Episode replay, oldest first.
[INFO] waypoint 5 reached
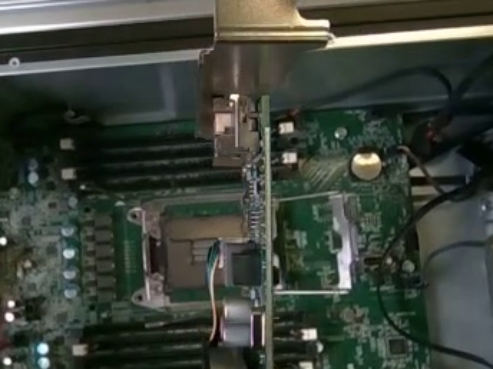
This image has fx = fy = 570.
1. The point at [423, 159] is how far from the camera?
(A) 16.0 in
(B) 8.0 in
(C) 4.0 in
A
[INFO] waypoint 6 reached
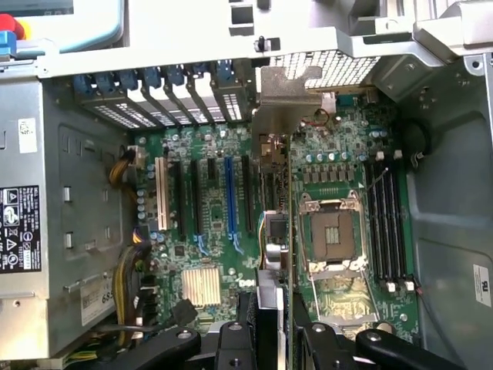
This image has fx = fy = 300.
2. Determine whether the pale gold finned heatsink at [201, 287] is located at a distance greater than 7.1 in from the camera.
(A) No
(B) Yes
B
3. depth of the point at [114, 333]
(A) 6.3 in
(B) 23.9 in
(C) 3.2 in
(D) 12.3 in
D
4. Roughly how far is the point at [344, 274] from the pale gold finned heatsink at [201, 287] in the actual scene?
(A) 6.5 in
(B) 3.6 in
A
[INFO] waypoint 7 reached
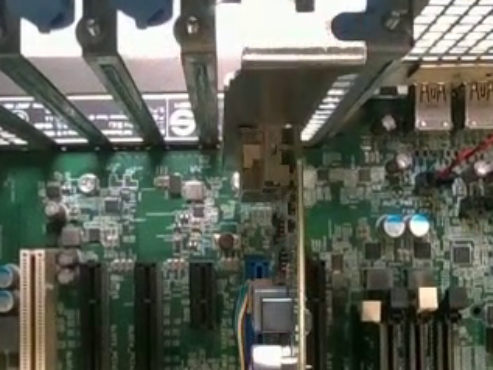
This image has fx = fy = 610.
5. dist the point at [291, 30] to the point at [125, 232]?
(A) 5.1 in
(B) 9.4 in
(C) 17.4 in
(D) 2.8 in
A
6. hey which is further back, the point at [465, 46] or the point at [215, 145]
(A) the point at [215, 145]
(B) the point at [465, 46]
A
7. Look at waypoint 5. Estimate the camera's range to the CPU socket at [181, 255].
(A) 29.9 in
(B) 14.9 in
B
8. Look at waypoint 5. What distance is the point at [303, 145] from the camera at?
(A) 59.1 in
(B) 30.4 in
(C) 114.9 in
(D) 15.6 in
D
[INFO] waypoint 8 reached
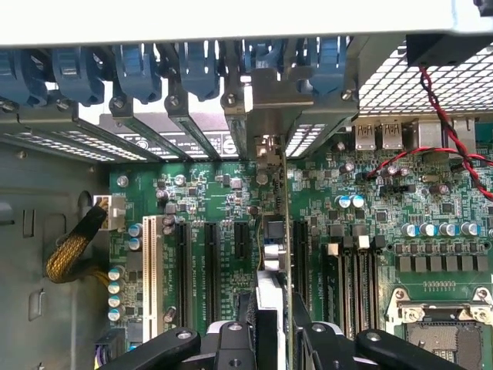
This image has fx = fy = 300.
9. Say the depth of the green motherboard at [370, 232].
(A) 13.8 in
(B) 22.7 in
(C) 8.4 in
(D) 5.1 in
C
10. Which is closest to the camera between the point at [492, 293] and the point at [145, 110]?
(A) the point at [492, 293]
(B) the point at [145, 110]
B
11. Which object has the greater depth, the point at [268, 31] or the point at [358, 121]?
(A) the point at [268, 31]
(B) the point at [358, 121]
B
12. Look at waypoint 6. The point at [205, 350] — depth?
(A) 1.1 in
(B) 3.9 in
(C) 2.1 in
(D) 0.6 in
B
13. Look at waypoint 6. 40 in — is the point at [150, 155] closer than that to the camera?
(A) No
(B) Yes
B
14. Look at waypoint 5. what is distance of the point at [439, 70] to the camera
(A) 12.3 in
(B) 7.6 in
A
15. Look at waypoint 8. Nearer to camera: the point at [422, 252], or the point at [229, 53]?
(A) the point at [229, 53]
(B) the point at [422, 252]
A
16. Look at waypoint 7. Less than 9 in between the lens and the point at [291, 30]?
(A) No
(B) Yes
B
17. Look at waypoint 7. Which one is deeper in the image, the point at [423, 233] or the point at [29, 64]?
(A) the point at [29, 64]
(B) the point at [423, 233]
B
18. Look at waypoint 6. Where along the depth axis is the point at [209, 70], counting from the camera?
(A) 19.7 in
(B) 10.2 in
B
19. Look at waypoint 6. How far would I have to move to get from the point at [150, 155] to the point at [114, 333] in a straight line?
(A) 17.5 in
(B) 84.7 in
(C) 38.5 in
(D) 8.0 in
D
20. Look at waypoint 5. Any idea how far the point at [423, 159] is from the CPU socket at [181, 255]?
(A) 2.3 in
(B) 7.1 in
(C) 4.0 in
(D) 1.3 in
B
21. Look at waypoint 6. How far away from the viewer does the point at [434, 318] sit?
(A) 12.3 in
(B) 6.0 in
A
